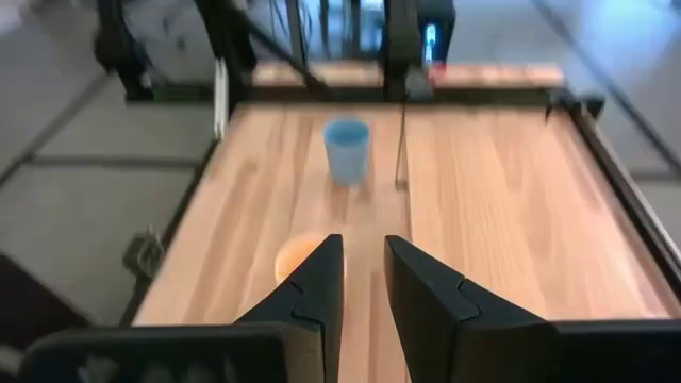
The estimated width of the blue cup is six centimetres.
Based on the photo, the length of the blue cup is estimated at eleven centimetres.
